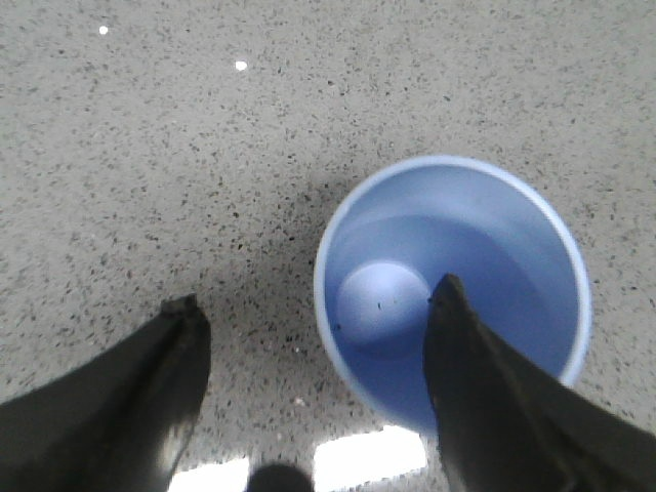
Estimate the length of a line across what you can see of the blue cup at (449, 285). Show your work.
True size: about 7.8 cm
Endpoints: (320, 333), (574, 241)
Size in pixels = sqrt((574 - 320)^2 + (333 - 241)^2) = 270 px
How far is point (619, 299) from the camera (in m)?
0.25
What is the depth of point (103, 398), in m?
0.07
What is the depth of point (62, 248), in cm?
24.1
